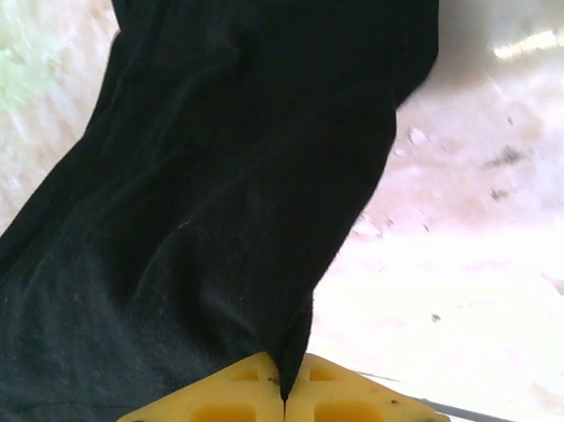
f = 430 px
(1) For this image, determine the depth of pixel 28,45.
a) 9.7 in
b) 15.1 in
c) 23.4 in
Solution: b
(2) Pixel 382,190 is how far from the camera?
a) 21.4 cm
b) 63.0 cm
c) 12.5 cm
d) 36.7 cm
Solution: a
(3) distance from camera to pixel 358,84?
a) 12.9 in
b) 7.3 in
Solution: b
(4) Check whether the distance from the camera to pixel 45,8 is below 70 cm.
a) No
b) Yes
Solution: b
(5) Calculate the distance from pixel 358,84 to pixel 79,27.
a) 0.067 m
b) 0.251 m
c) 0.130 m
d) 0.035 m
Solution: b
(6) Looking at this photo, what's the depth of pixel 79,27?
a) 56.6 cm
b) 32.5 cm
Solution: b
